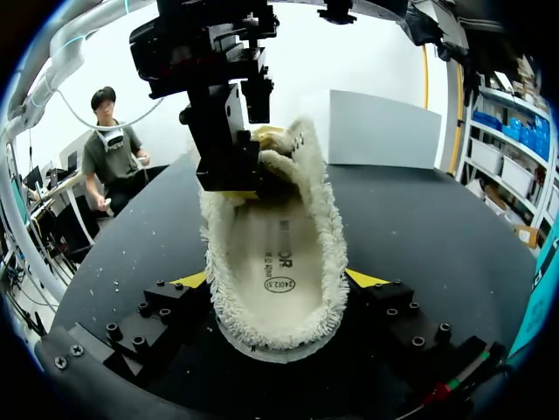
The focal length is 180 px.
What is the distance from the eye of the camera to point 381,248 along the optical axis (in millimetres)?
145

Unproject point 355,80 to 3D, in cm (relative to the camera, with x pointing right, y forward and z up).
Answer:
(63.5, 121.1, 109.3)

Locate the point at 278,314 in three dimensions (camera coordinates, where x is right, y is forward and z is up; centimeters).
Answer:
(-0.1, 8.2, -5.3)

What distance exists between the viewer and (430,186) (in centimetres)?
25.1

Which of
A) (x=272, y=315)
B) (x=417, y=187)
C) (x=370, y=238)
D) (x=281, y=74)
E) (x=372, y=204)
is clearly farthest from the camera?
(x=281, y=74)

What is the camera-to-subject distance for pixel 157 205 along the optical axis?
23.0 cm

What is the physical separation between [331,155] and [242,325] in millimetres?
320

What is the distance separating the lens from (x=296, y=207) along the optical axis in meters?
0.15

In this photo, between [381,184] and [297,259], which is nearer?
[297,259]

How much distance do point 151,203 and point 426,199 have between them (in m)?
0.42

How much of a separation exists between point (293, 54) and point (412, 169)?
4.462 feet

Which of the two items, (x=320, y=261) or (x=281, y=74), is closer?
(x=320, y=261)

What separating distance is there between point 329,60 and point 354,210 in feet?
5.06

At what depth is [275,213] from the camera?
0.14 metres

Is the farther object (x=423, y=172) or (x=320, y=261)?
(x=423, y=172)

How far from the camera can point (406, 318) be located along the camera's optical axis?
51 mm

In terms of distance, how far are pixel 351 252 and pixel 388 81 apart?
1.85 meters

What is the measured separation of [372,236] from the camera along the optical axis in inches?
6.29

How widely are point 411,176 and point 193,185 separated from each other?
397 millimetres

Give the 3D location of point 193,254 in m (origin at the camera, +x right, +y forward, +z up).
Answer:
(-0.077, 0.148, -0.041)

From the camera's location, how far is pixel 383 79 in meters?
1.19

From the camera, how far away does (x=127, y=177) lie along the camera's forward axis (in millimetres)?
886

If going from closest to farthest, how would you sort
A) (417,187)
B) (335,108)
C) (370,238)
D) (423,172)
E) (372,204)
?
1. (370,238)
2. (372,204)
3. (417,187)
4. (335,108)
5. (423,172)
